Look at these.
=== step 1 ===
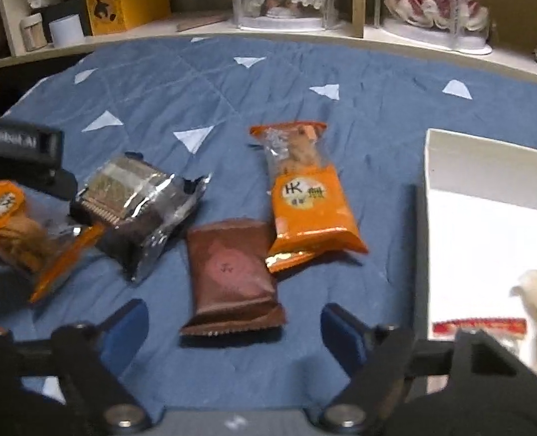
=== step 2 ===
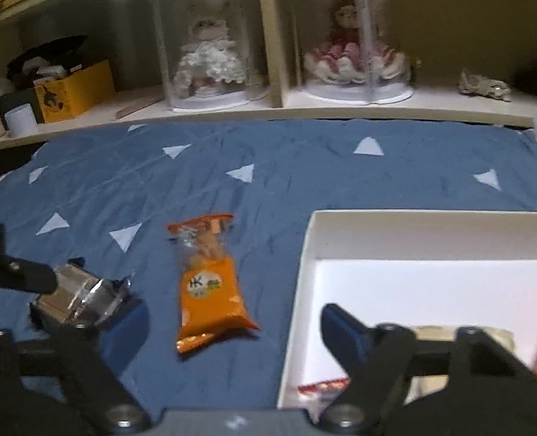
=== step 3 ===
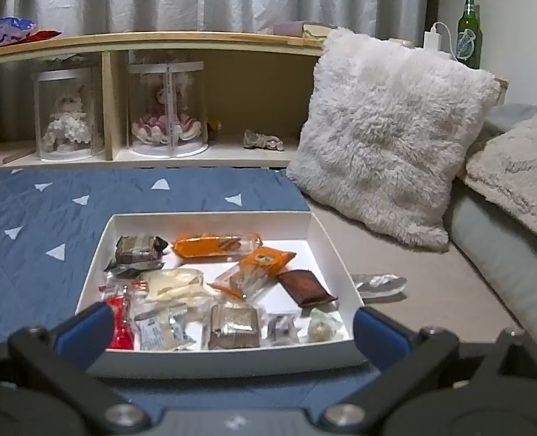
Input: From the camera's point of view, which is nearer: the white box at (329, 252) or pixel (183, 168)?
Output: the white box at (329, 252)
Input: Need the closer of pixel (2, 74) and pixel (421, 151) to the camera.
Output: pixel (421, 151)
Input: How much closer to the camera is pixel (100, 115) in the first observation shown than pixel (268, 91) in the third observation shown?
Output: 69.5 centimeters
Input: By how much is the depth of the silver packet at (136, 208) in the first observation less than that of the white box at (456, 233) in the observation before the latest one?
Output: 7.5 centimeters
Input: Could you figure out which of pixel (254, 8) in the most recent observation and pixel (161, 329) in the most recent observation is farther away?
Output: pixel (254, 8) in the most recent observation
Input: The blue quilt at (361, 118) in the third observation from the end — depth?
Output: ~33.2 centimeters
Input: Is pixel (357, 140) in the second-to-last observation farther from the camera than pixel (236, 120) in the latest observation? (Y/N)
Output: N
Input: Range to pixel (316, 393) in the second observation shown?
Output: ~20.4 centimeters
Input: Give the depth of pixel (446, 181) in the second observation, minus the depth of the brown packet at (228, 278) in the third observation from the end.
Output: 18.5 centimeters
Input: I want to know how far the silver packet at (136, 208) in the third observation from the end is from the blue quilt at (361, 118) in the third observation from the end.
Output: ~22.2 centimeters
